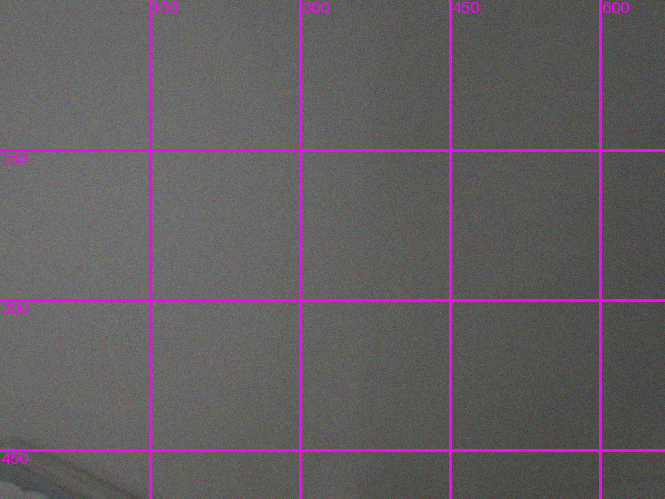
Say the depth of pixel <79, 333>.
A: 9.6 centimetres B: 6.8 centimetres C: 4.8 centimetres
A: 9.6 centimetres
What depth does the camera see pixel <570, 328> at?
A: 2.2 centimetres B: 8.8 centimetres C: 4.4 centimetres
B: 8.8 centimetres
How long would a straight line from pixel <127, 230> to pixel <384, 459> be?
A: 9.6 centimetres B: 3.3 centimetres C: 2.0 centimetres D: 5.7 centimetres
B: 3.3 centimetres
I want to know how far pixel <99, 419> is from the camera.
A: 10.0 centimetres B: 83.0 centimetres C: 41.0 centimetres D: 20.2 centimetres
A: 10.0 centimetres
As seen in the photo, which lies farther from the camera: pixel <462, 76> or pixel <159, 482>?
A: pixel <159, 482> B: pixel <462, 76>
A: pixel <159, 482>
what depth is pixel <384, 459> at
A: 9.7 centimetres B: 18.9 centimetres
A: 9.7 centimetres
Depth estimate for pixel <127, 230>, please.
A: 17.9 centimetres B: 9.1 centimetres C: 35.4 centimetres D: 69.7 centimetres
B: 9.1 centimetres
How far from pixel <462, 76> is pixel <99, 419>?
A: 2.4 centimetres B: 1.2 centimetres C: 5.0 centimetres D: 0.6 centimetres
C: 5.0 centimetres
